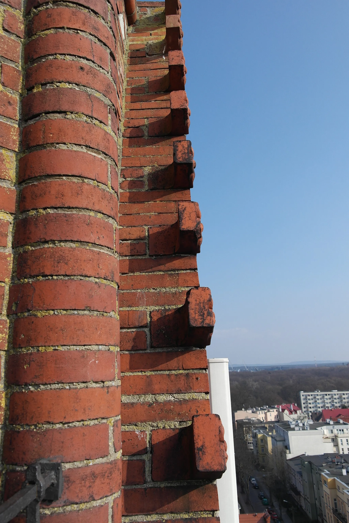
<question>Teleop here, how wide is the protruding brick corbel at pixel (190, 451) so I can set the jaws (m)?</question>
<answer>0.133 m</answer>
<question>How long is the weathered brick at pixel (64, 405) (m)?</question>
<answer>0.261 m</answer>
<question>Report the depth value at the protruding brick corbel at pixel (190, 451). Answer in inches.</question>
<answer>44.9 in</answer>
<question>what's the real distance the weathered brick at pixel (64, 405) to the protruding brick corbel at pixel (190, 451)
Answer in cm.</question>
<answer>32.9 cm</answer>
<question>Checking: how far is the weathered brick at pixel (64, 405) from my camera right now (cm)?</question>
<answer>109.4 cm</answer>
